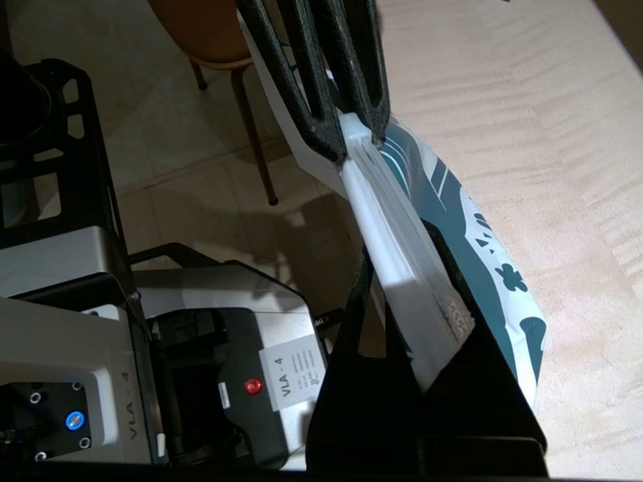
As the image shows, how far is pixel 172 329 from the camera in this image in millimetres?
820

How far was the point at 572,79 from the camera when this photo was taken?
0.893ft

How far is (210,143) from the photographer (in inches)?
46.19

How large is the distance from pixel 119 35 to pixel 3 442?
126.6 centimetres

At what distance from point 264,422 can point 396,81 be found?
58.3 cm

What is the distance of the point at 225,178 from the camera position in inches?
44.69

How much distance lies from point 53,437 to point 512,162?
476 mm

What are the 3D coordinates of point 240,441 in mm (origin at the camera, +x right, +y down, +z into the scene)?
(-126, 315, 697)

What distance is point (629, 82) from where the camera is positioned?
0.27m

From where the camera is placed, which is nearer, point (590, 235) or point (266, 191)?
point (590, 235)

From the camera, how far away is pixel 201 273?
2.607ft

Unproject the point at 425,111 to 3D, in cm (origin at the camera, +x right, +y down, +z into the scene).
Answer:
(6.8, -8.5, 27.7)

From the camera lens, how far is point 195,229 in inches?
43.49

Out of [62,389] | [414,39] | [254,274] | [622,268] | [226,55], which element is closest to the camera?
[622,268]

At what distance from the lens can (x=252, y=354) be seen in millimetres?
735

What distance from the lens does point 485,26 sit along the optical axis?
291 millimetres

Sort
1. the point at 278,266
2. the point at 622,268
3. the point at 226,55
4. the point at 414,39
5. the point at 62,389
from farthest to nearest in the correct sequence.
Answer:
1. the point at 278,266
2. the point at 226,55
3. the point at 62,389
4. the point at 414,39
5. the point at 622,268

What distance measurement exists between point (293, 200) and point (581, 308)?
896mm

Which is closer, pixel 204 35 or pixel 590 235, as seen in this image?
pixel 590 235

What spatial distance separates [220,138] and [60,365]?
2.984ft

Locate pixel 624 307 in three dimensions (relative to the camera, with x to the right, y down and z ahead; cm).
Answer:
(16.9, 3.7, 22.6)

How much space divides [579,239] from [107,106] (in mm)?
1325

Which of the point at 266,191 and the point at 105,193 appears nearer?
the point at 105,193
